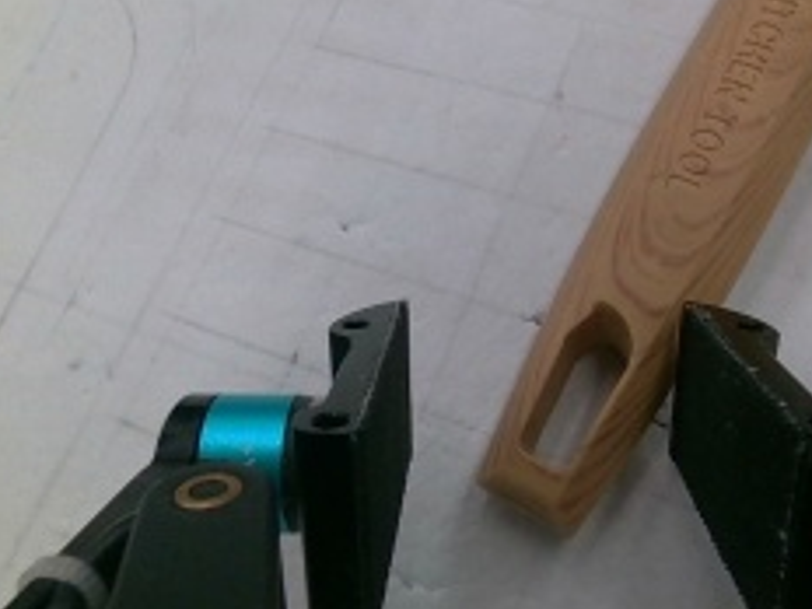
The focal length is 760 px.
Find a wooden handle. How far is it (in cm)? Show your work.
Position in the image: (698, 190)
Opposite edges: (629, 160), (761, 232)
Span in pixels = sqrt((761 - 629)^2 + (232 - 160)^2) = 150 px
True span ≈ 2.2 cm
Depth = focal length * true span / span in pixels = 760 * 2.2 / 150 = 11.1 cm
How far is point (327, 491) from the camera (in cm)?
7.3
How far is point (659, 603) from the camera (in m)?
0.107
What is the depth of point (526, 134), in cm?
13.5
